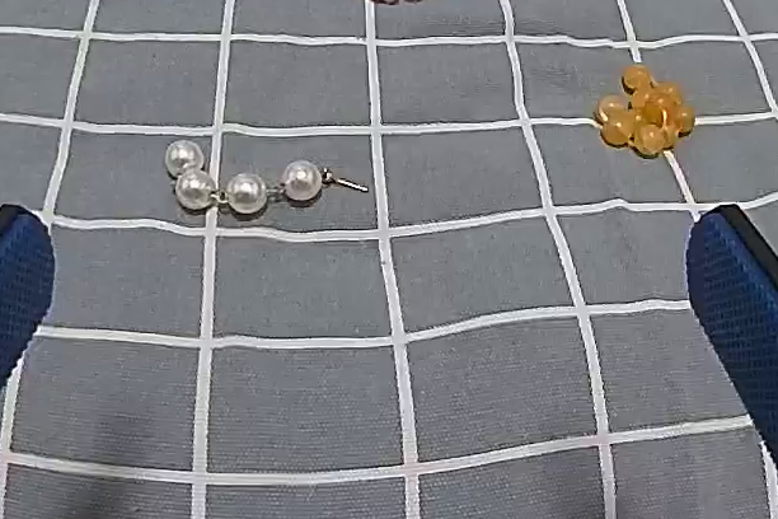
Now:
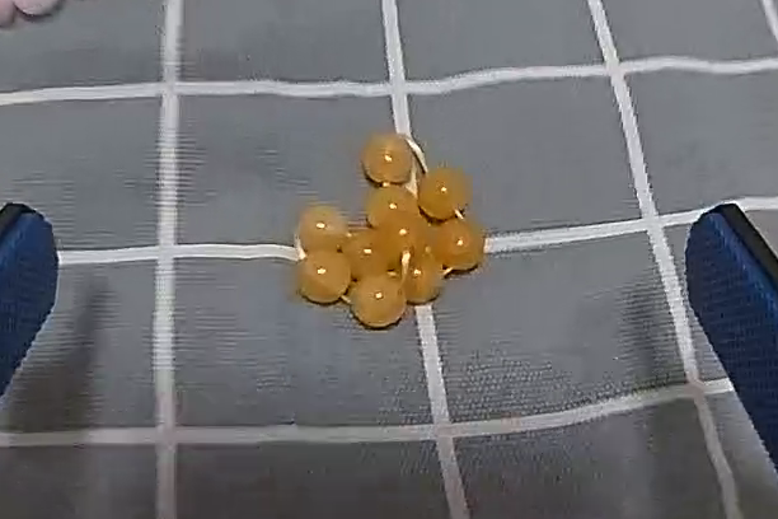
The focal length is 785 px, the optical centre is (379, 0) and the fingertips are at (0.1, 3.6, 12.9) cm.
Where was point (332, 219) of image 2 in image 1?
[617, 103]
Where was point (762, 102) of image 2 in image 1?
out of view
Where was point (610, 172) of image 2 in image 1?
[751, 89]
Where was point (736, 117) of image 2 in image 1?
out of view
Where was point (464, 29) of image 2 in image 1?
[662, 15]
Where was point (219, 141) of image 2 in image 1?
[540, 68]
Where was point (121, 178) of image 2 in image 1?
[489, 85]
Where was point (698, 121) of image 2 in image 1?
out of view
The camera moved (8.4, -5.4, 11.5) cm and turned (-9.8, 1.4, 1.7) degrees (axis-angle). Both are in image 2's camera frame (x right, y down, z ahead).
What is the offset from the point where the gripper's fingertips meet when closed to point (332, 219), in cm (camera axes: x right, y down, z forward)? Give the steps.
Match in image 1: (617, 103)
Lens distortion: small
Without the rotation = (617, 103) rotated by (9.8, -1.4, -1.7) degrees = (596, -39)
Shift in x = 596 - 332 = 264 px
Pixels from centre = 596 - 379 = 217 px
Depth = (focal length * move right - pixels from centre * move ahead) / shift = (785 * 8.4 - 217 * 11.5) / 264 = (6594 - 2495.5) / 264 = 4098.5 / 264 = 15.5 cm
Right of the camera ~ -1.0 cm
Down from the camera ~ 4.5 cm
From the fingertips = (right, down, depth) - fingertips = (-1.0, 4.5, 15.5) - (0.1, 3.6, 12.9) = (-1.1, 0.9, 2.6) cm
Is that point where the fingertips would close? no
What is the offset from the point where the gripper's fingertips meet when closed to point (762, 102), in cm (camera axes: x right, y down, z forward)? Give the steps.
Match in image 1: out of view, so can't triangulate
Estimated depth ~ 17.0 cm
Right of the camera ~ 9.1 cm
Down from the camera ~ 2.4 cm
From the fingertips = (right, down, depth) - fingertips = (9.1, 2.4, 17.0) - (0.1, 3.6, 12.9) = (9.0, -1.2, 4.1) cm
Is that point where the fingertips would close? no
